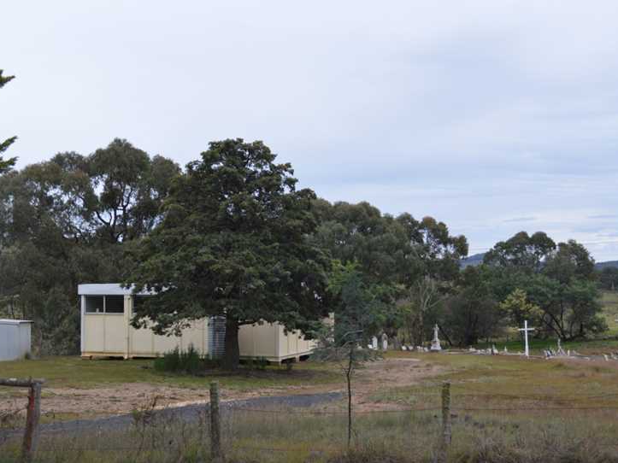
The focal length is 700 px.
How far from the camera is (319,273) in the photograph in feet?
83.2

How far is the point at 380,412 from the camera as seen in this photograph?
14013 mm

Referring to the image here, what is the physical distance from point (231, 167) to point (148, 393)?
950 centimetres

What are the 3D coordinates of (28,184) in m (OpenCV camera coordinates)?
(-16.63, -2.81, 41.95)

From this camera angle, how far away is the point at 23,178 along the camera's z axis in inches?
1644

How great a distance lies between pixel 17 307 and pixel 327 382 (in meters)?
24.5

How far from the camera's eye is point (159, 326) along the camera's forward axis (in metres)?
24.7

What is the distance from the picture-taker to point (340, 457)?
8786mm

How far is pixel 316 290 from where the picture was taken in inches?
1034

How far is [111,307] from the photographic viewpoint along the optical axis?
33137mm

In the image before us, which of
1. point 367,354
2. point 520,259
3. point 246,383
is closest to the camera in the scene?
point 367,354

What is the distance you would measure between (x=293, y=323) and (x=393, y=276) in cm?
2797

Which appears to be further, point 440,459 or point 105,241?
point 105,241

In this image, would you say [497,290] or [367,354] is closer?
[367,354]

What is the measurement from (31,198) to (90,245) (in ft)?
14.6

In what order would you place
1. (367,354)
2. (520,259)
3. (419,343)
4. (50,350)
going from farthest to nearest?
1. (520,259)
2. (419,343)
3. (50,350)
4. (367,354)

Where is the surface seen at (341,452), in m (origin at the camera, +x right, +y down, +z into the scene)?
(0.41, 2.80, 8.93)

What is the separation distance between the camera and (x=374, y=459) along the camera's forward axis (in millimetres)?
8705

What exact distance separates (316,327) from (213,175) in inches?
312

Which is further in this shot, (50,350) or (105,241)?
(105,241)

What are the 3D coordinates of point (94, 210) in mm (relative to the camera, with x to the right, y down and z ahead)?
(-13307, -1299, 43825)

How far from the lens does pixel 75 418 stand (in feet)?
47.0

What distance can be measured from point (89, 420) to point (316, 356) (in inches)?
225
